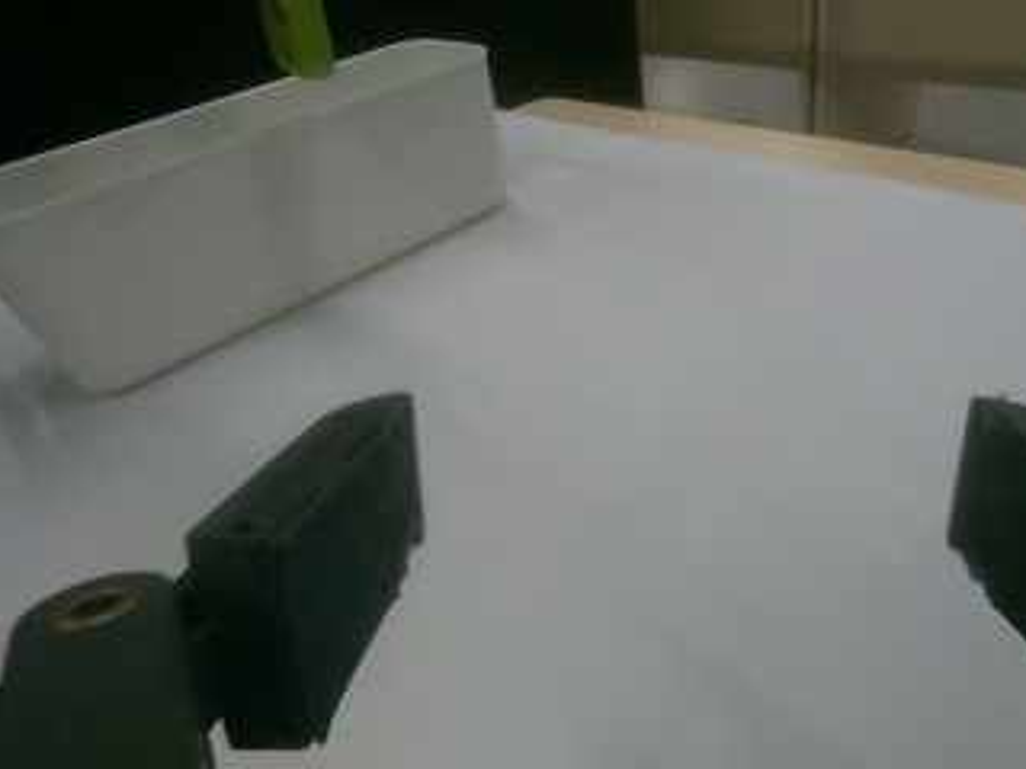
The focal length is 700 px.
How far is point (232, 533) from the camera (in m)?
0.063
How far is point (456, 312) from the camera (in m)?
0.364
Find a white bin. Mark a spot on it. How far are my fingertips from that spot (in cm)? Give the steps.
Where the fingertips would meet: pixel (676, 424), depth ≈ 11.2 cm
White bin: pixel (155, 232), depth ≈ 32.5 cm
Ahead = object depth - fingertip depth = 32.5 - 11.2 = 21.3 cm
Right of the fingertips ≈ -22.8 cm
Down from the fingertips ≈ -7.8 cm
Straight-line distance = √(ahead² + right² + down²) = √(21.3² + (-22.8)² + (-7.8)²) = 32.2 cm
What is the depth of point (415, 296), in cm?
38.1
